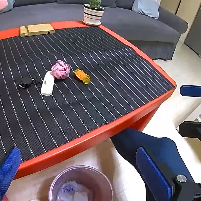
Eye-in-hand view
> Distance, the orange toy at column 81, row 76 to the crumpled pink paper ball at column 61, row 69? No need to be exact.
about 0.05 m
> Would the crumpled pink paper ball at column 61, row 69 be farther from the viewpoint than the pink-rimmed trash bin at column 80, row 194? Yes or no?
no
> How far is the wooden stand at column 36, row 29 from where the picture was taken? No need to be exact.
about 0.44 m
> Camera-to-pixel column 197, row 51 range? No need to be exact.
about 2.73 m
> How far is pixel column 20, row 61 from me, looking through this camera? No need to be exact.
about 0.32 m
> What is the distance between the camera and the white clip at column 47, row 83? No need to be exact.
about 0.28 m
